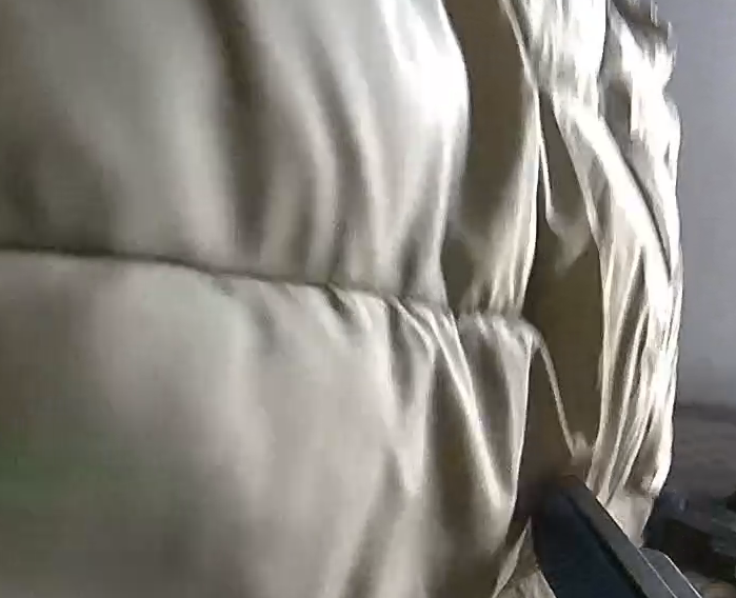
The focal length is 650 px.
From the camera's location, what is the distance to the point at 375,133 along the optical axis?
9.4cm

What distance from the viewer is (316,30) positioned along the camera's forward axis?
85mm

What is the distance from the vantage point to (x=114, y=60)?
6.0 centimetres

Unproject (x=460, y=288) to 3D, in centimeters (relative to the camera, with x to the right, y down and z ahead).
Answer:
(1.7, -0.2, 11.6)

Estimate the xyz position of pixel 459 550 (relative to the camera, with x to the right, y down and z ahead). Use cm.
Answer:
(1.7, 4.3, 10.5)

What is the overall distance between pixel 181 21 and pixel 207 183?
0.020 m

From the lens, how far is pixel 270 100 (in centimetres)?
7.7

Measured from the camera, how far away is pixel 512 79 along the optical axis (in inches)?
5.16

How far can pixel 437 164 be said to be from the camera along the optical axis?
0.110m

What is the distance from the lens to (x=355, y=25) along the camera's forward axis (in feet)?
0.301

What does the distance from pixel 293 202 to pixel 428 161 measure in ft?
0.115

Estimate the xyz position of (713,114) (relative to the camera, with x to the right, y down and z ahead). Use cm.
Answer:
(74.5, -37.7, 119.9)

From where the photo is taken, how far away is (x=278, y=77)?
0.079 m

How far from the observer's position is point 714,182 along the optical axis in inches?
48.00

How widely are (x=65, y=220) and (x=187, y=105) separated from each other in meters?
0.021

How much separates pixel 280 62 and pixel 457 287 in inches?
2.10
